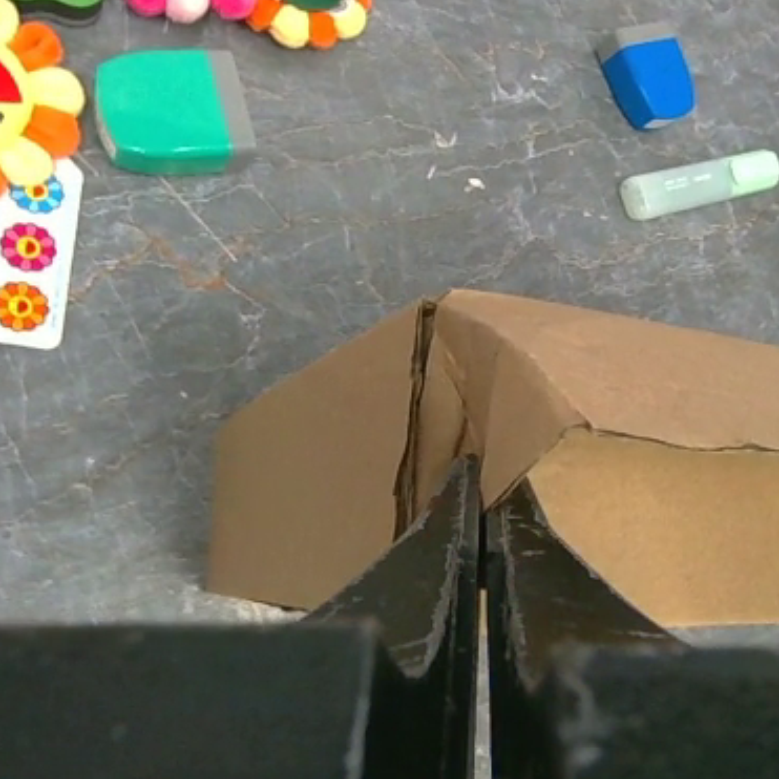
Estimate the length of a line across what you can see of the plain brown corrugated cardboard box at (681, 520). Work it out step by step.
True span ≈ 6.4 cm
Endpoints: (677, 625), (691, 331)
Span in the image = √((691 − 677)² + (625 − 331)²) = 294 px
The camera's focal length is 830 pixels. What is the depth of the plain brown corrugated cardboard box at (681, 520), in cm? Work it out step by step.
Depth = focal length × true span ÷ span in the image = 830 × 6.4 ÷ 294 = 18.1 cm
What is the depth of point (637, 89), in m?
0.423
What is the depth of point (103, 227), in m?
0.299
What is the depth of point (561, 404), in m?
0.116
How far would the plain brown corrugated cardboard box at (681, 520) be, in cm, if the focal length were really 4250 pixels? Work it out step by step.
Depth = focal length × true span ÷ span in the image = 4250 × 6.4 ÷ 294 = 92.5 cm
